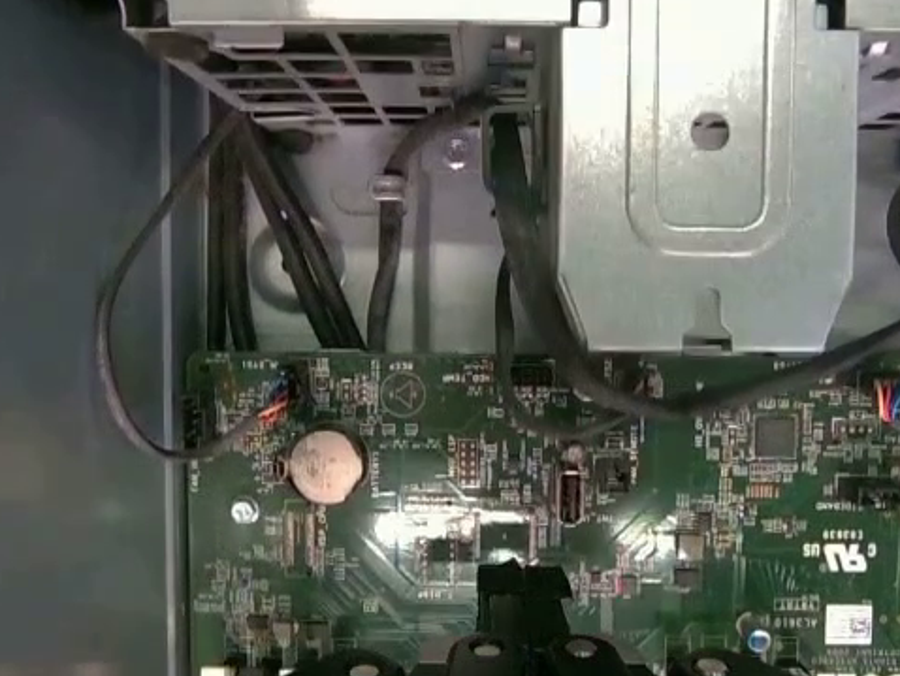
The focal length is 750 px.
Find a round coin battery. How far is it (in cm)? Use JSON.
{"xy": [326, 460], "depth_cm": 20.1}
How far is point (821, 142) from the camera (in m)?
0.120
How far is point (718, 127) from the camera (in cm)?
12.1
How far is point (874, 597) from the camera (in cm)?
20.7
